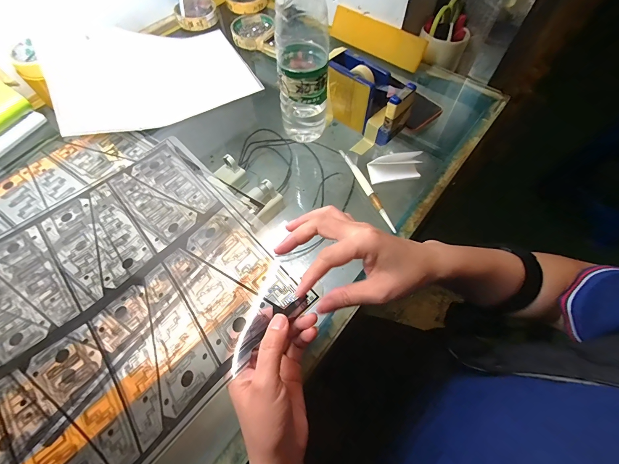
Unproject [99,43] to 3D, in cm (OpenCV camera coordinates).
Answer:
(-34.6, -31.1, 48.9)

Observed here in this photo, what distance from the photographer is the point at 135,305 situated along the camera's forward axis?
33.1 centimetres

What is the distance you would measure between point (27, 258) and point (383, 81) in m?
0.507

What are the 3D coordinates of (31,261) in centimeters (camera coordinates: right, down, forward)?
(-34.0, 3.6, 36.2)

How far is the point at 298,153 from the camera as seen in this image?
2.146ft

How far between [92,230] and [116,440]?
24.6 cm

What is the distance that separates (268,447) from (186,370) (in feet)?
0.334

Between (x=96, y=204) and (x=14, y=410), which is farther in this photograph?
(x=96, y=204)

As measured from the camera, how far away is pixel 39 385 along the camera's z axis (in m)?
0.297

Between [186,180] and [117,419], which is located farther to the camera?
[186,180]

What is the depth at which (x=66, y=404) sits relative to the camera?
28.8 cm

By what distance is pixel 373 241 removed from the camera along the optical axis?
0.830ft

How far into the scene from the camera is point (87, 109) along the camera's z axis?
0.439 m

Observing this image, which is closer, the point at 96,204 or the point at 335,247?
the point at 335,247

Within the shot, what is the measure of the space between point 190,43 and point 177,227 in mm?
412

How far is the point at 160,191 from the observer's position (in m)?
0.407

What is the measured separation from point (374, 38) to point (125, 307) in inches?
22.83

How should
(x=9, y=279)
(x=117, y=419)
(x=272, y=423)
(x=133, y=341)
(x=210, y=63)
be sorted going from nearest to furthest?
(x=272, y=423), (x=117, y=419), (x=133, y=341), (x=9, y=279), (x=210, y=63)

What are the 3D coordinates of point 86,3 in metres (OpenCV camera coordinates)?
(-0.390, -0.400, 0.519)

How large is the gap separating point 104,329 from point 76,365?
40 millimetres

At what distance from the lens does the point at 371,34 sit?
53.9cm

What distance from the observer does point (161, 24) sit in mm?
606

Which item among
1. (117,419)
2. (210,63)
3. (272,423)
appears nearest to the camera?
(272,423)
